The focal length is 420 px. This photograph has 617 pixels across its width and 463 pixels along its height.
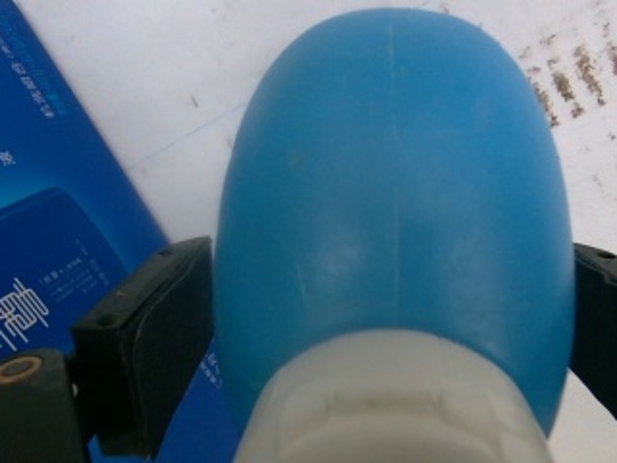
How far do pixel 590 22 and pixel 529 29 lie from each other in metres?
0.026

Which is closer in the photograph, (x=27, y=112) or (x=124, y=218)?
(x=27, y=112)

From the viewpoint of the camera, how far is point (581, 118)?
0.615 ft

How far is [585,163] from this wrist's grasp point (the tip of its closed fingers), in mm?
149

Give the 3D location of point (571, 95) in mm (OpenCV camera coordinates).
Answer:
(122, -63, 185)

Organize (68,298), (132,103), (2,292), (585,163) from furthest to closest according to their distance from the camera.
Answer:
(132,103) > (585,163) > (68,298) > (2,292)

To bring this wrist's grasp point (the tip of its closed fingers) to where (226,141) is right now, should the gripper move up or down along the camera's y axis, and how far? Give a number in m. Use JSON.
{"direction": "up", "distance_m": 0.053}

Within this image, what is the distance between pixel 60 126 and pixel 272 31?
0.349 feet

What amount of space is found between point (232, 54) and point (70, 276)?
12.1 centimetres

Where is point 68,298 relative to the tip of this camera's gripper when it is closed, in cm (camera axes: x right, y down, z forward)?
(-10.9, 1.8, 5.3)

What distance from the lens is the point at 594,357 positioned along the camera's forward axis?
0.259ft

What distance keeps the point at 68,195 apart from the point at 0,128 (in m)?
0.034

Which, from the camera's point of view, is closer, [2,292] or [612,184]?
[2,292]

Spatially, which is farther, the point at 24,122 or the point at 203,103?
the point at 203,103

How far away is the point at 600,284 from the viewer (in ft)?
0.250

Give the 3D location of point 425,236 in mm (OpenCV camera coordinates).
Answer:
(18, 1, 63)

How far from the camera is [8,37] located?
0.193m

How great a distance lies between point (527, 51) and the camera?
181mm

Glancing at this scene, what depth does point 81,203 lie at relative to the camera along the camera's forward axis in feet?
0.627

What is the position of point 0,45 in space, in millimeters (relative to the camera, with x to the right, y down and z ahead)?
(-131, -80, 187)

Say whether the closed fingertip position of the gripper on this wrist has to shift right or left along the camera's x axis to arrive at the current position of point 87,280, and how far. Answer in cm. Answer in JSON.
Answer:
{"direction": "left", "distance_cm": 10.7}

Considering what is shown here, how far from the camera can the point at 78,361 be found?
6.7 centimetres

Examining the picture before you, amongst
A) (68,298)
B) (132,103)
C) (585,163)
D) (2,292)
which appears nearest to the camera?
(2,292)

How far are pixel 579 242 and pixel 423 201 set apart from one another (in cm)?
18.9

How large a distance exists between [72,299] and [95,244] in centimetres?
3.1

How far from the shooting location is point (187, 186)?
0.228 m

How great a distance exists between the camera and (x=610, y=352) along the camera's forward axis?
0.244 ft
